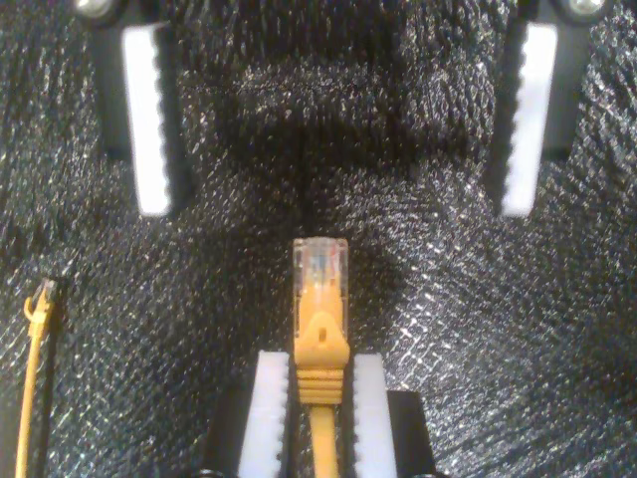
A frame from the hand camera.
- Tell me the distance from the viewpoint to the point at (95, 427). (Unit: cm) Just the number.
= 40
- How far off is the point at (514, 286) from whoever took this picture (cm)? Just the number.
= 39
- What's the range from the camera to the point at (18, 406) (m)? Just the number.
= 0.40
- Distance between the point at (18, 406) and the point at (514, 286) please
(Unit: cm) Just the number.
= 33
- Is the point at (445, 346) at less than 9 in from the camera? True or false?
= false
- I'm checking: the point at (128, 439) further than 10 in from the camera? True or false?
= false
